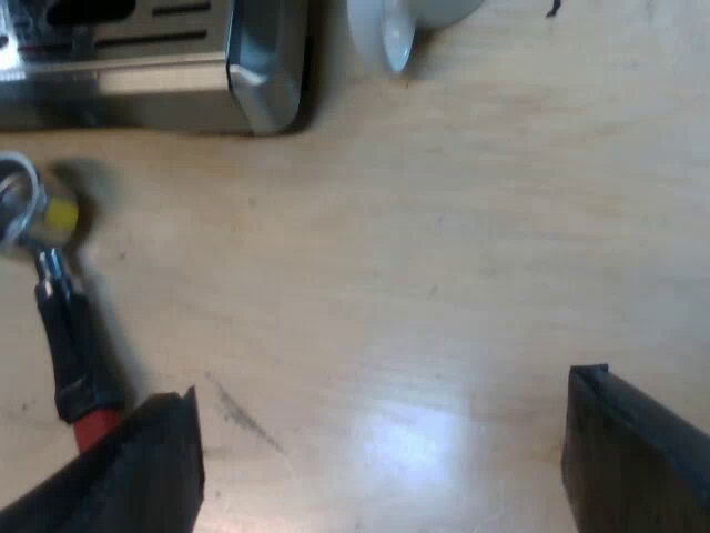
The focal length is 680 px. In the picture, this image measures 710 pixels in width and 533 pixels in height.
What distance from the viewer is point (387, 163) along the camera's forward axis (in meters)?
0.358

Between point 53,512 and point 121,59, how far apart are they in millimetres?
319

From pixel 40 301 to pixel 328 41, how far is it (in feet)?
0.699

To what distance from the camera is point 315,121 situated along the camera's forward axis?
37.4cm

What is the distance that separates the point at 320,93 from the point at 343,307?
121 mm

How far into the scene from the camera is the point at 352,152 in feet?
1.196

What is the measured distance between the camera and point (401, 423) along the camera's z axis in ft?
1.077

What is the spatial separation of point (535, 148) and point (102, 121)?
24.2cm

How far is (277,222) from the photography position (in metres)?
0.367

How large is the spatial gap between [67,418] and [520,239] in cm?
24.5

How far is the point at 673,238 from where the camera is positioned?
1.035 ft

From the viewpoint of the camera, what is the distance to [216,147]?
0.386 m

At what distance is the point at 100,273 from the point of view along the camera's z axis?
0.388 meters

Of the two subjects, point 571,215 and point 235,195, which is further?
point 235,195

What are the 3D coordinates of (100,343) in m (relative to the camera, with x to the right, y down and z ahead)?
(-0.147, 0.036, 0.379)

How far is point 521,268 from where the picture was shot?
32.9 centimetres

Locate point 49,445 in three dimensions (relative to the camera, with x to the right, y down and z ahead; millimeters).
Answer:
(-173, 91, 374)

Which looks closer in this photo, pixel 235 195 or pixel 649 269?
pixel 649 269

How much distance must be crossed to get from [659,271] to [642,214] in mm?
28

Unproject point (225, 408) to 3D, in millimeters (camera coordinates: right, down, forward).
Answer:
(-72, 67, 352)

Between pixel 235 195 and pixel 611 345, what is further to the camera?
pixel 235 195
